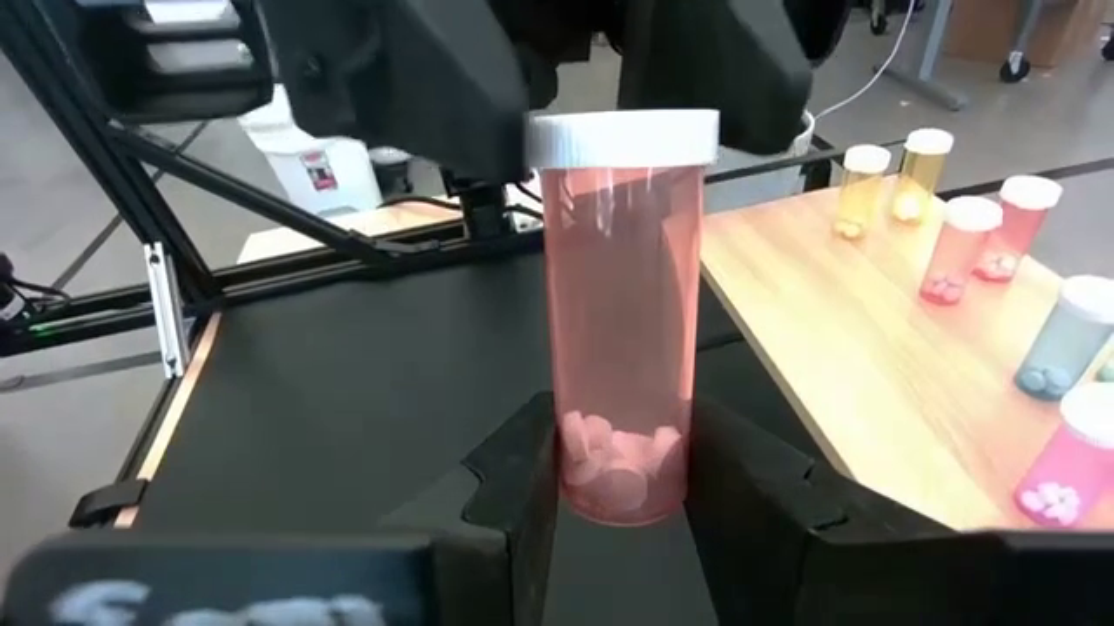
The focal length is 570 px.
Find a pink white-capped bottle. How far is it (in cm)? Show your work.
Position in the image: (1031, 192)
Endpoints: (1001, 280), (1036, 178)
Size in pixels = √((1036 - 1001)² + (280 - 178)²) = 108 px
Actual size ≈ 6.3 cm
Distance = focal length · actual size / size in pixels = 570 · 6.3 / 108 = 33.2 cm
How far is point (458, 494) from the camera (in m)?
0.065
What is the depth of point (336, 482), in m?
0.478
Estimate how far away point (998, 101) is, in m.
2.683
